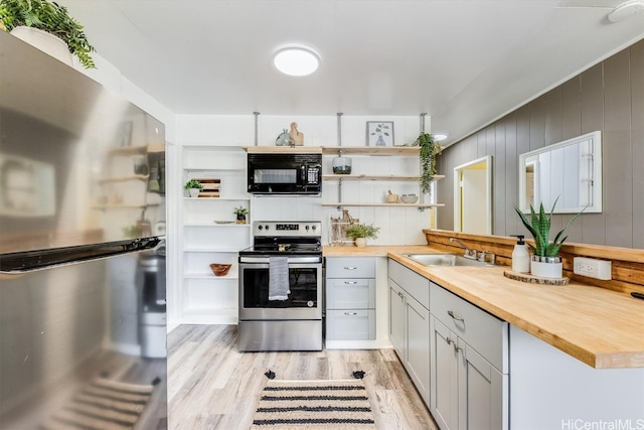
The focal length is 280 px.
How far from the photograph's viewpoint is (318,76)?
230 cm

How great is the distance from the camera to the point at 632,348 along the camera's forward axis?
0.70 meters

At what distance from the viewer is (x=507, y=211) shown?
3.61 metres

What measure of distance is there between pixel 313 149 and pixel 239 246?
4.60 feet

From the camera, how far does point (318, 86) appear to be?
2.48 meters

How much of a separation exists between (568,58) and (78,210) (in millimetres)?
3310

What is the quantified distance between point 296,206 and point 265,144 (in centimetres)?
81

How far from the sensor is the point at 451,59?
2.10 meters

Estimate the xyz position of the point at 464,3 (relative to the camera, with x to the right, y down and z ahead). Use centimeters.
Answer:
(78, -116, 151)

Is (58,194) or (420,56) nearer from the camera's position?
(58,194)

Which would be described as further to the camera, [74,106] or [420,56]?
[420,56]

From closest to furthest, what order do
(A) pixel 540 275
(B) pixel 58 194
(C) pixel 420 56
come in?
(B) pixel 58 194 → (A) pixel 540 275 → (C) pixel 420 56

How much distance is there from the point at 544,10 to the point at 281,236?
2.64 metres

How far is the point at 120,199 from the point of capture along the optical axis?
0.83 metres

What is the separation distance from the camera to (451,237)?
102 inches

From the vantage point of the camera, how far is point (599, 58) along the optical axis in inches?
90.4

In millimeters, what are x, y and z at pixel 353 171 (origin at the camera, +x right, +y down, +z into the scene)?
(369, -503, 3215)

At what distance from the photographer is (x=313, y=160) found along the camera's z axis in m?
2.92

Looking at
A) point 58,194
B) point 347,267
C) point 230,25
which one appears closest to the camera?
point 58,194

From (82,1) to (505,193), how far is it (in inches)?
173

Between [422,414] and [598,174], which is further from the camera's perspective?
[598,174]

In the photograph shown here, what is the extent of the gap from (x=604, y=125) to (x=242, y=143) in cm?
341

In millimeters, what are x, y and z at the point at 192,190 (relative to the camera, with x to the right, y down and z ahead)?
(-1442, -269, 3084)
